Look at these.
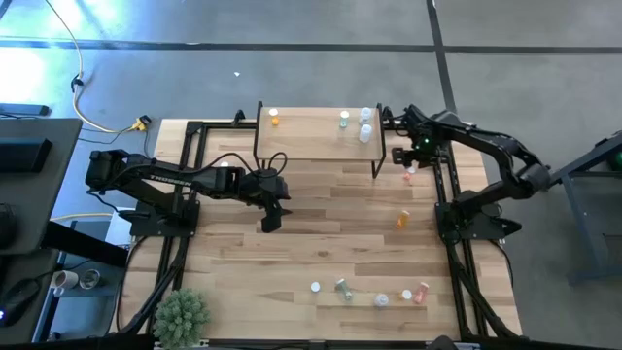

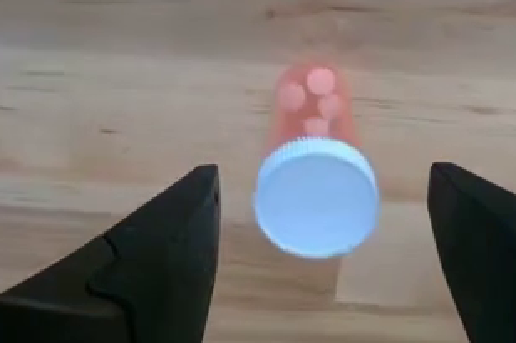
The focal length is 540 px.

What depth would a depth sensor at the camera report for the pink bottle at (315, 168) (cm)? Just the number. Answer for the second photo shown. 11.2
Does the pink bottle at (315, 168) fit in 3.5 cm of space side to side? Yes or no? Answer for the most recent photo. Yes
